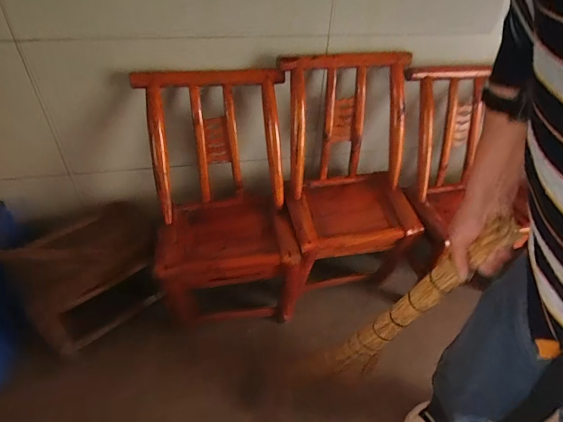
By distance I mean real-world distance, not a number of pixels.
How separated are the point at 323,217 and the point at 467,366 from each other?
623 mm

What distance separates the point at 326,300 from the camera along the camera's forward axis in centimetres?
136.5

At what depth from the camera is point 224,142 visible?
3.840 ft

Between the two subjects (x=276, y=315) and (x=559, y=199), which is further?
(x=276, y=315)

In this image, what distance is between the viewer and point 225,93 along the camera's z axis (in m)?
1.10

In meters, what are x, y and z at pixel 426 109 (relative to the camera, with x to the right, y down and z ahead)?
(0.450, -0.314, 1.146)

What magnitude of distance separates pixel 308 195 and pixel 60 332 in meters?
0.88

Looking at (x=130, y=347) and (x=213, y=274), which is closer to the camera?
(x=213, y=274)

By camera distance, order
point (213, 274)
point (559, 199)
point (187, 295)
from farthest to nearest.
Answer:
point (187, 295), point (213, 274), point (559, 199)

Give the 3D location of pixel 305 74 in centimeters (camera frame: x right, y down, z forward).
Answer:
(7.3, -40.7, 110.2)

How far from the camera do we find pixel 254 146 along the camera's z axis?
1.30 m

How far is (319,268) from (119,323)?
703mm

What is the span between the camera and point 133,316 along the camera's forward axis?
50.66 inches

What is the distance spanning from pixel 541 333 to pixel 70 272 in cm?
103.2

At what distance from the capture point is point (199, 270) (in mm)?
1051

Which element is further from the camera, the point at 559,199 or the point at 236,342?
the point at 236,342

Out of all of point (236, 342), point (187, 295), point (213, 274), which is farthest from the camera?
point (187, 295)

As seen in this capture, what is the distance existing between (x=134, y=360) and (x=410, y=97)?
128.5 centimetres

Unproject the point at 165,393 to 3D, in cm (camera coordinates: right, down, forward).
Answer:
(-36.0, 56.9, 115.3)

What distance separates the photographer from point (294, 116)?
1.09 m

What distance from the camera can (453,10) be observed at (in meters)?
1.44

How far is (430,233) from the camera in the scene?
129.3 centimetres

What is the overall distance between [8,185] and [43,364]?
577 mm
